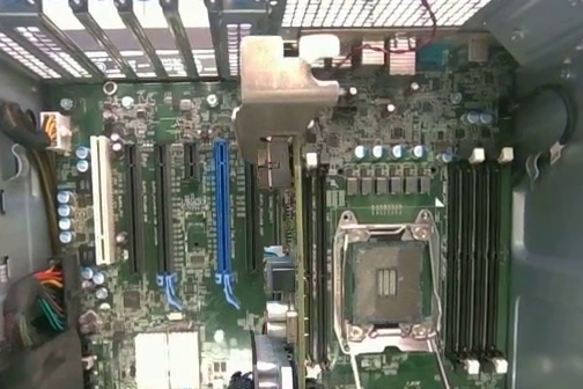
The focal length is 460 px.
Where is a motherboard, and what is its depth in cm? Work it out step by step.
Pixel: (186, 248)
Endpoints: (61, 241), (506, 249)
Span in the image = √((506 − 61)² + (249 − 241)²) = 445 px
True span ≈ 31.5 cm
Distance from the camera = focal length × true span / span in the image = 460 × 31.5 / 445 = 32.6 cm
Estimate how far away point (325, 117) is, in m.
0.316
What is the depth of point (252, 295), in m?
0.325
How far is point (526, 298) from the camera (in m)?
0.313
